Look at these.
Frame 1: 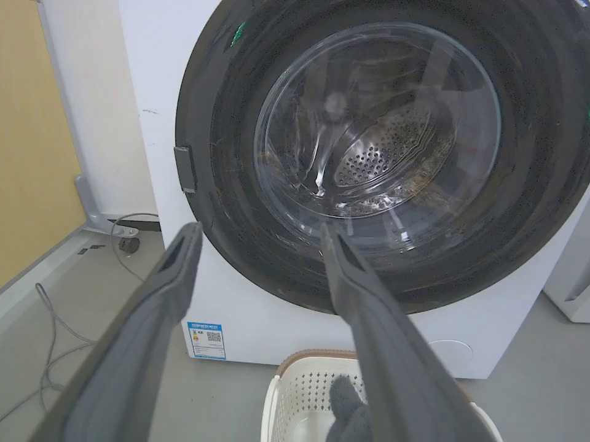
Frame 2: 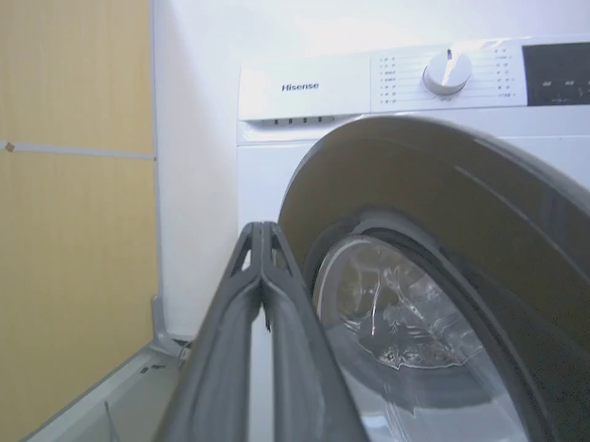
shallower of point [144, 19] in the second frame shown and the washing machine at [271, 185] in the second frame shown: washing machine at [271, 185] in the second frame shown
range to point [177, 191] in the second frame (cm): 106.2
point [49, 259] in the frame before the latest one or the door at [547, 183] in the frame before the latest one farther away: point [49, 259] in the frame before the latest one
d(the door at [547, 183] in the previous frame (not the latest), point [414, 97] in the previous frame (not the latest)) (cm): 18.4
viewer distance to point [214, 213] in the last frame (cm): 105.5
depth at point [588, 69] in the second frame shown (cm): 38.6
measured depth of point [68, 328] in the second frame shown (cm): 75.2
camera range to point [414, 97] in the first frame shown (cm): 39.0
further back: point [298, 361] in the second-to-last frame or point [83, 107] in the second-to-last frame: point [83, 107] in the second-to-last frame
